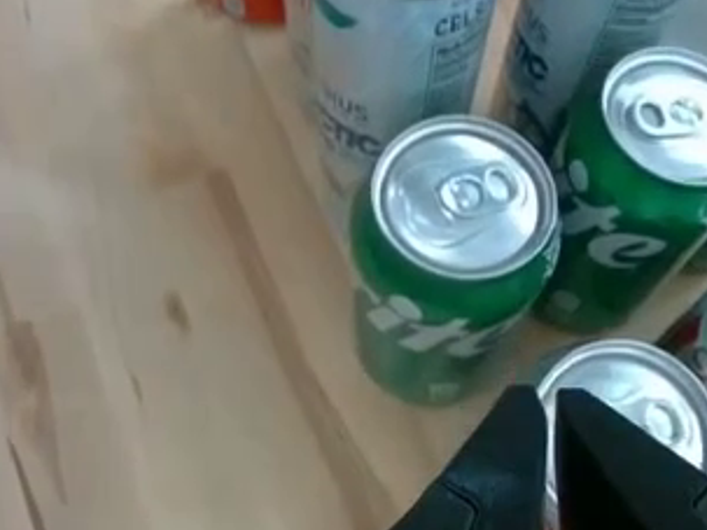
[request] Which is more close to camera, the spot at pixel x=542, y=318 or the spot at pixel x=355, y=54?
[reply] spot at pixel x=355, y=54
[request] From the camera's point of view, is the spot at pixel x=87, y=43 or the spot at pixel x=626, y=330 farther away?
[reply] spot at pixel x=87, y=43
[request] What is the distance between the camera and the spot at pixel x=113, y=356? Give it in inches. Digits only.
[reply] 14.7
[request] From the camera, how far is the spot at pixel x=612, y=176? Give it in inches. Digits only.
[reply] 9.1
[request] Can you tell how far the spot at pixel x=437, y=337 is from the camera? Give it in inches. Digits only.
[reply] 9.3
